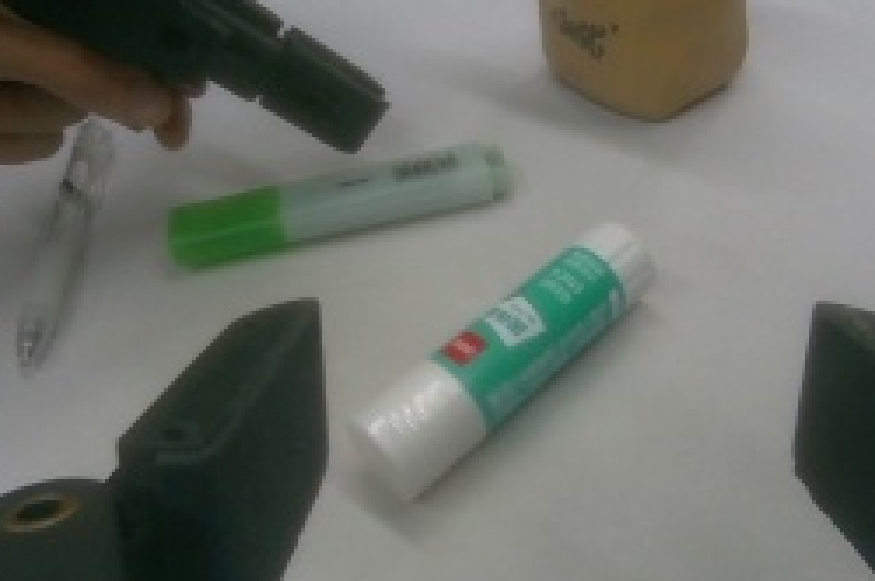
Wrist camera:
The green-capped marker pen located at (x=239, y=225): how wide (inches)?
0.9
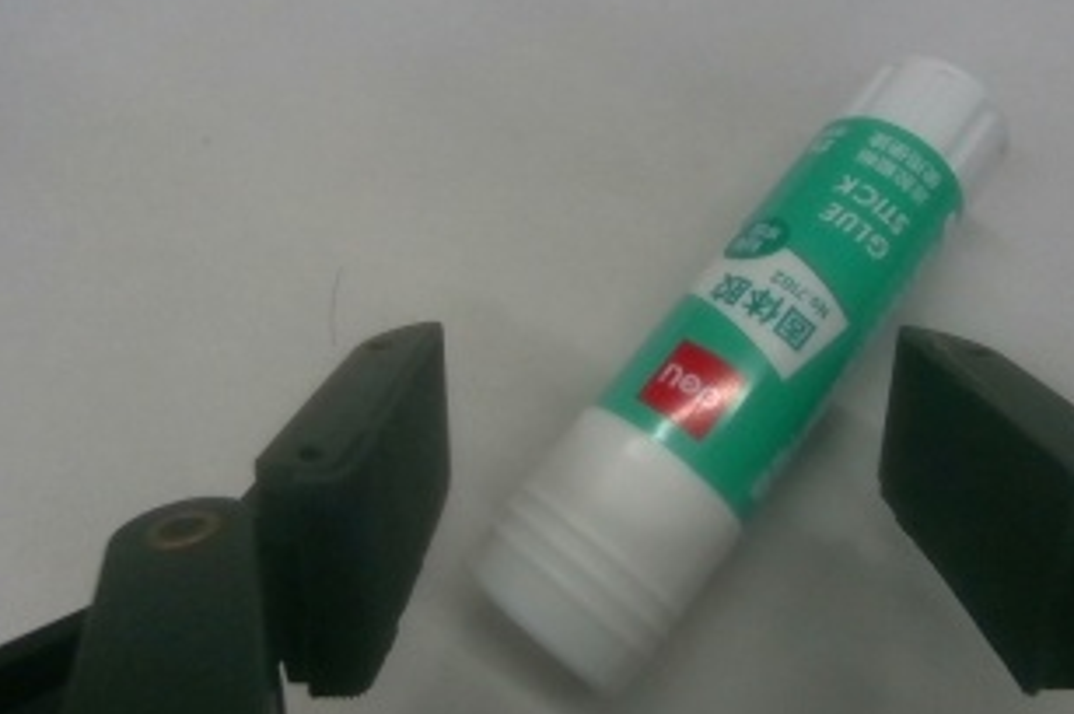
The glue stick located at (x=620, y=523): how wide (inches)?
0.9
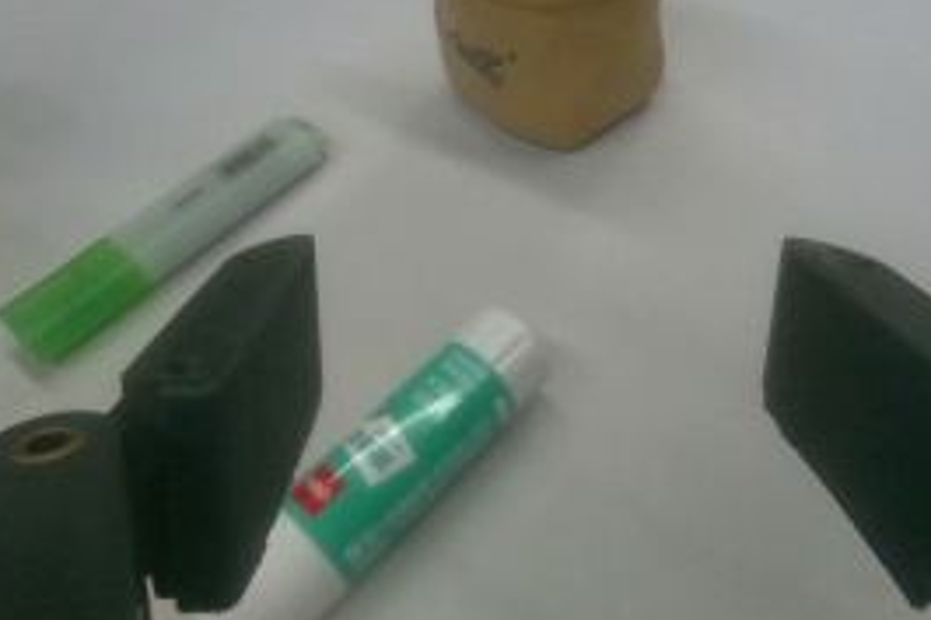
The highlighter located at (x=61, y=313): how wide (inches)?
0.9
